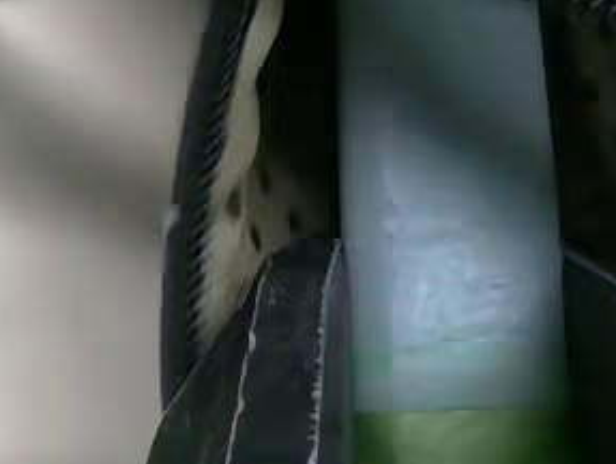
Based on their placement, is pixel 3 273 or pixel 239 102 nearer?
pixel 239 102

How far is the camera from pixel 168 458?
0.064 metres

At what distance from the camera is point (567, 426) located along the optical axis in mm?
85

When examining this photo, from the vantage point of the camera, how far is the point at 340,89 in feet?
0.310

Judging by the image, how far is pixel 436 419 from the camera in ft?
0.281

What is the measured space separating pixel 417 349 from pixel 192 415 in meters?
0.028

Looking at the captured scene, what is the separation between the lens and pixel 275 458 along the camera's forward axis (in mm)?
62

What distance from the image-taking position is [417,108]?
91 millimetres

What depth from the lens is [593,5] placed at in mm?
69

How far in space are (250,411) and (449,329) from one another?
1.10 inches

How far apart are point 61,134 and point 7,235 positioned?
0.018 m

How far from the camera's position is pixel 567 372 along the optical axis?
0.283 feet

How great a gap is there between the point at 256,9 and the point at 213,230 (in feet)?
0.072

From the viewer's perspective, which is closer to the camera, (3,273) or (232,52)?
(232,52)

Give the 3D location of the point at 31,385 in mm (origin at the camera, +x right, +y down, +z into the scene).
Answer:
(-41, 23, 133)

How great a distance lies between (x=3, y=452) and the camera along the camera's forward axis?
0.130m

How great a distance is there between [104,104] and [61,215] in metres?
0.020

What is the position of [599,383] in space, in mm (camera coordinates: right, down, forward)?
(27, 14, 79)

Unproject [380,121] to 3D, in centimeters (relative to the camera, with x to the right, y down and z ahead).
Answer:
(0.8, -1.2, 9.1)
